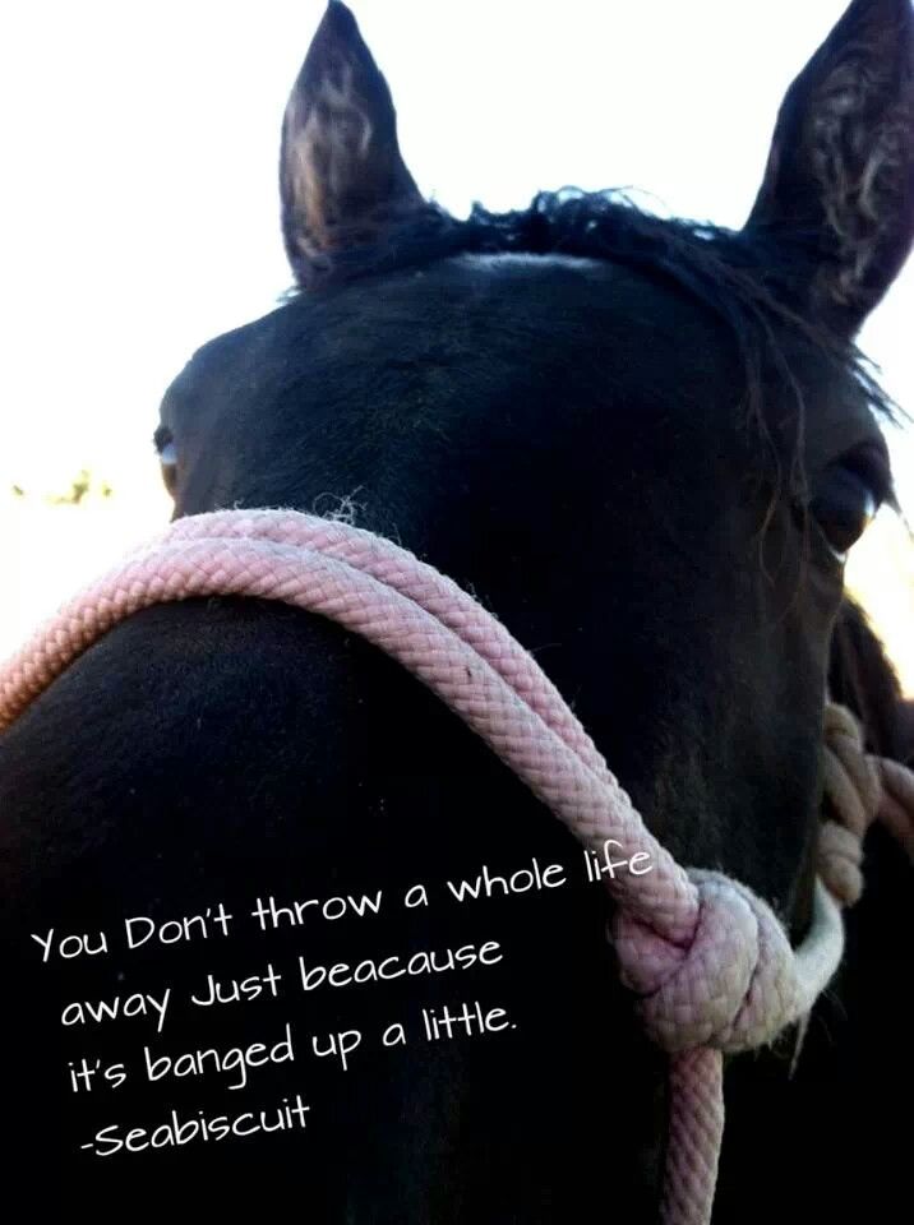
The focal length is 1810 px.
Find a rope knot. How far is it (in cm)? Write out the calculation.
Position in the image: (712, 971)
Endpoints: (621, 967), (795, 975)
Apparent span = √((795 − 621)² + (975 − 967)²) = 174 px
Physical span ≈ 4.0 cm
Depth = focal length × physical span ÷ apparent span = 1810 × 4.0 ÷ 174 = 41.6 cm
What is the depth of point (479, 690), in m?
0.39
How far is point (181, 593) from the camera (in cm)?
40.4
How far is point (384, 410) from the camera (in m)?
0.45
